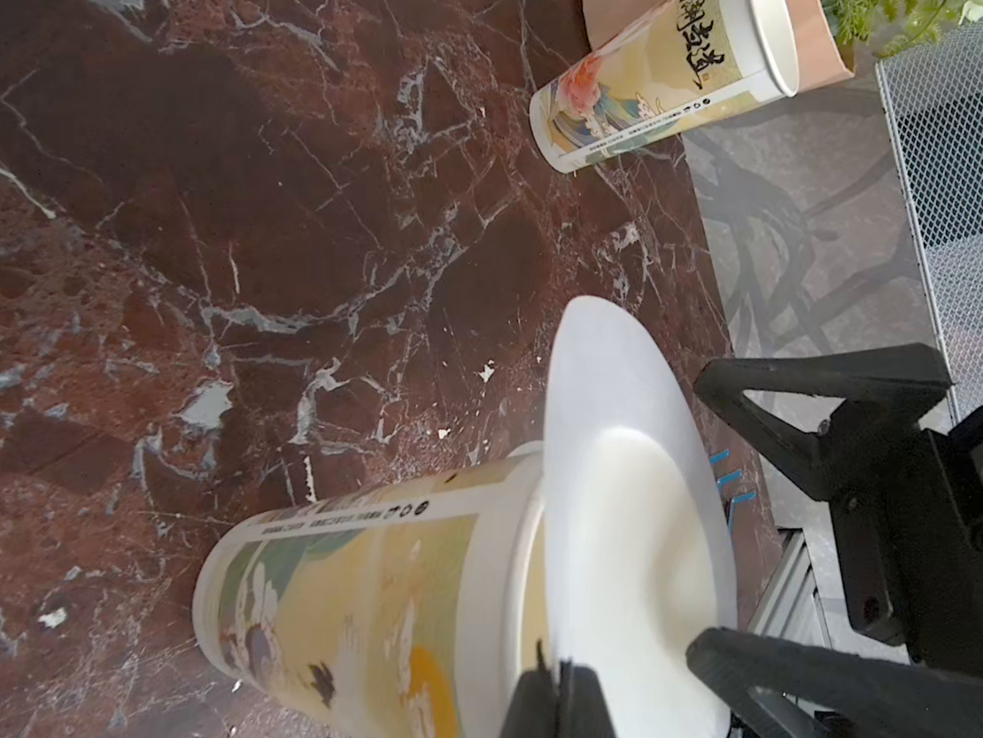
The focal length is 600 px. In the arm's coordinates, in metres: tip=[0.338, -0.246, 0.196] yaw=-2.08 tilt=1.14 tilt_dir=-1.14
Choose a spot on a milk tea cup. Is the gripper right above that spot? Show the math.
Milk tea cup: pixel (356, 615)
Going straight down, the gripper lands at: (461, 687)
Offset right in the image ≈ 0.008 m, after correcting for the viewing angle (in raw pixels, the point is left of the landing spot)
Offset up in the image ≈ 0.011 m
Image right, in the arm's axes = (cos(yaw), sin(yaw)) = (cos(-2.08), sin(-2.08)) = (-0.487, -0.873)
Image up, in the arm's axes = (-sin(yaw), cos(yaw)) = (0.873, -0.487)
Move = offset right * image right + offset up * image up = 0.008 * (-0.487, -0.873) + 0.011 * (0.873, -0.487) = (0.006, -0.012) m
New position = tip + move = (0.338, -0.246) + (0.006, -0.012) = (0.344, -0.258) m
Distance to move = sqrt(0.006^2 + (-0.012)^2) = 0.013 m
Lined up (within 0.02 m)? 0.013 < 0.02, so yes
